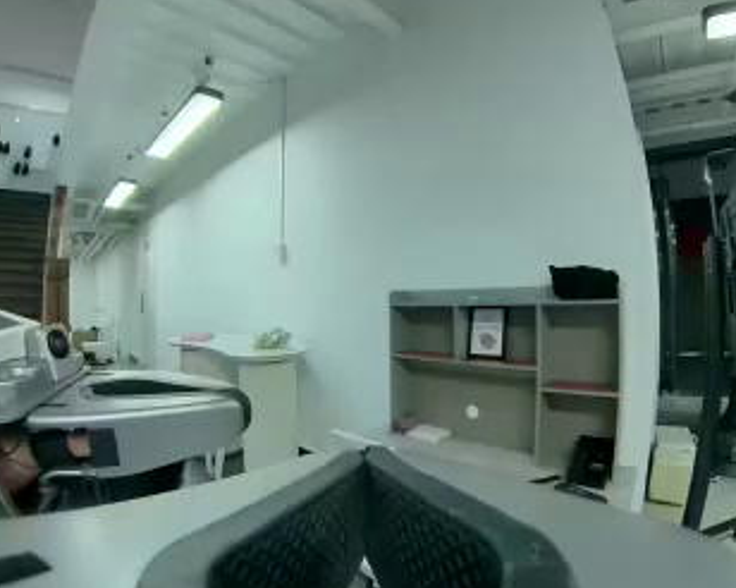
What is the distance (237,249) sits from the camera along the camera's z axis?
102.92 inches

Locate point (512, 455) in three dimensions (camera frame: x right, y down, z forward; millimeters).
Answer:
(518, 585, 1202)

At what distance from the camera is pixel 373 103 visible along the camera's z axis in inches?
68.00

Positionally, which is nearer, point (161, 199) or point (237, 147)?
point (237, 147)

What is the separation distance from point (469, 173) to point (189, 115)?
1825 millimetres

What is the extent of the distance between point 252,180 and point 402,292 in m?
1.64

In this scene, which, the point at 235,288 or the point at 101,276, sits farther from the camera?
the point at 101,276

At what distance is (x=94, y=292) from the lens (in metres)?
4.49

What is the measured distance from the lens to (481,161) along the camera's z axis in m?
1.34

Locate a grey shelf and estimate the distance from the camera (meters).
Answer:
[505, 357], 1.289 meters

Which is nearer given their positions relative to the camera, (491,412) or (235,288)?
(491,412)

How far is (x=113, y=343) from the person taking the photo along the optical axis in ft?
15.19

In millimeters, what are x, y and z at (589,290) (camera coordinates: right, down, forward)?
(687, -6, 1025)

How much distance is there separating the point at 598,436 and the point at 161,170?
4519 mm

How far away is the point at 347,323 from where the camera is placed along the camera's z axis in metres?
1.84

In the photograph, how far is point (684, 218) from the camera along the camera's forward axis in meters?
2.85

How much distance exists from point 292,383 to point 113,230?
163.96 inches

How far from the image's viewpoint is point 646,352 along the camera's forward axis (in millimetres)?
969
